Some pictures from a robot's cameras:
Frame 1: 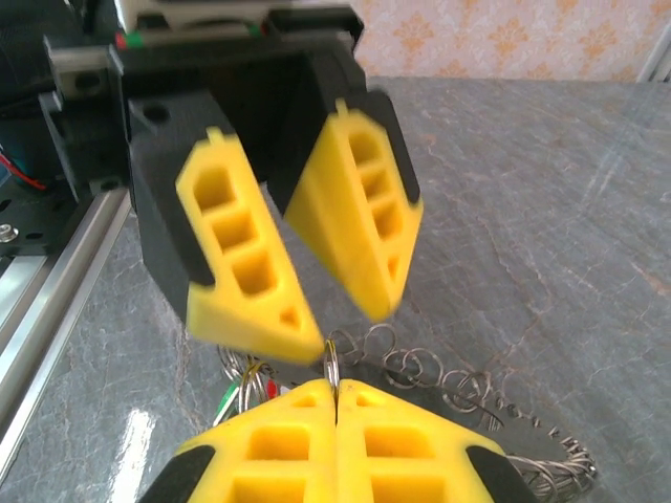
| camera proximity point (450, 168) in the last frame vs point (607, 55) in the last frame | point (450, 168) in the last frame |
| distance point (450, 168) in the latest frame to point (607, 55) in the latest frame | 44.9 cm |
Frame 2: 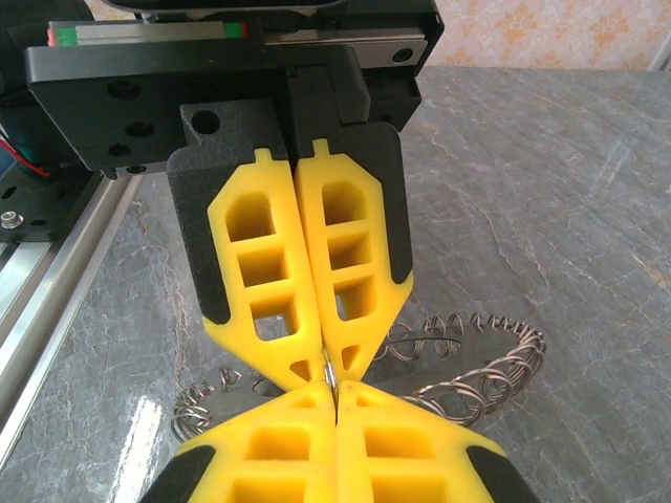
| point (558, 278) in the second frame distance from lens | 28.7 cm |
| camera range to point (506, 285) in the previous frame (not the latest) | 28.7 cm |
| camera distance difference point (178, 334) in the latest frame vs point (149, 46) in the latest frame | 15.3 cm |
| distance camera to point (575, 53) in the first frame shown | 62.5 cm |
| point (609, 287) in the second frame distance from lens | 28.2 cm |
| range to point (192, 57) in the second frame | 9.0 cm |
